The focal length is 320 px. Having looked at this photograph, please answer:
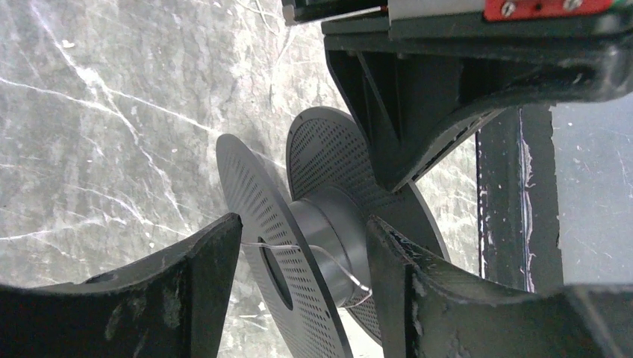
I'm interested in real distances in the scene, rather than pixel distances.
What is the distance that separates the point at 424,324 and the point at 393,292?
0.084ft

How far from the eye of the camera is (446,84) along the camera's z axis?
101mm

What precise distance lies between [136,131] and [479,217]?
1.288ft

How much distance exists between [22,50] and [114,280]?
35.1 cm

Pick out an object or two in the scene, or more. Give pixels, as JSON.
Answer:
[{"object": "thin whitish cable", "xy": [355, 281]}]

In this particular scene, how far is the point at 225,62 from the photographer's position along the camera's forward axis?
0.339 meters

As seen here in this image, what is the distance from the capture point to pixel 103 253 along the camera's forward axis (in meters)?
0.295

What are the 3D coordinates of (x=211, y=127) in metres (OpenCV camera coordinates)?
(-0.106, -0.055, 0.329)

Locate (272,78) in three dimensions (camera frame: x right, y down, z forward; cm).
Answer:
(-4.6, -11.1, 34.9)

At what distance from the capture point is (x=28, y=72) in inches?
11.67

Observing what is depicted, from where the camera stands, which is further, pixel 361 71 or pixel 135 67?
pixel 135 67

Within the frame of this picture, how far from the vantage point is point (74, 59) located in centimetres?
30.6

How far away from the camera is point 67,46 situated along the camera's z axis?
306mm

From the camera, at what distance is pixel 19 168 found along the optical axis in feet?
0.941

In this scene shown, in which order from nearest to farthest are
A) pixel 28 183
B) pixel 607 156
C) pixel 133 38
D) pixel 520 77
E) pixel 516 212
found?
pixel 520 77 → pixel 28 183 → pixel 133 38 → pixel 516 212 → pixel 607 156

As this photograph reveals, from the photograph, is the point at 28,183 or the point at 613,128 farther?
the point at 613,128

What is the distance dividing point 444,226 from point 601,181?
251mm

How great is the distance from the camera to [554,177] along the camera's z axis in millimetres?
417
